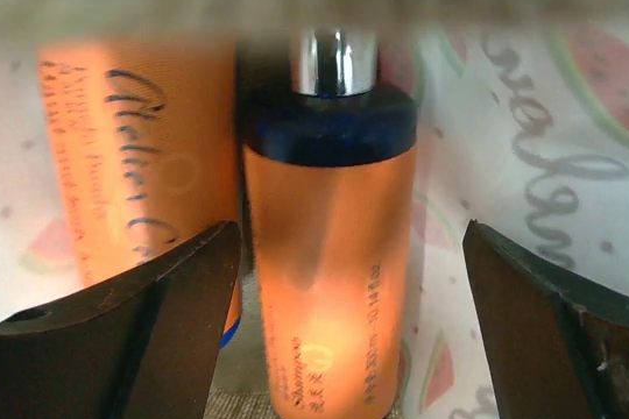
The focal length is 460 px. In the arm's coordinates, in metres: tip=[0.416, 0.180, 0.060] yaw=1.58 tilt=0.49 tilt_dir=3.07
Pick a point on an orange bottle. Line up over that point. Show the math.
Orange bottle: pixel (330, 288)
Going straight down, the gripper lands at: (350, 232)
Offset right in the picture ~ -0.006 m
Offset up in the picture ~ -0.014 m
Picture right, in the arm's axes = (cos(yaw), sin(yaw)) = (cos(1.58), sin(1.58)) = (-0.009, 1.000)
Picture up, in the arm's axes = (-sin(yaw), cos(yaw)) = (-1.000, -0.009)
Move = offset right * picture right + offset up * picture up = -0.006 * (-0.009, 1.000) + (-0.014) * (-1.000, -0.009) = (0.014, -0.006) m
New position = tip + move = (0.416, 0.180) + (0.014, -0.006) = (0.430, 0.174) m
Length of the move = sqrt(0.014**2 + (-0.006)**2) = 0.015 m
Lined up before moving (within 0.02 m)? 0.015 < 0.02, so yes
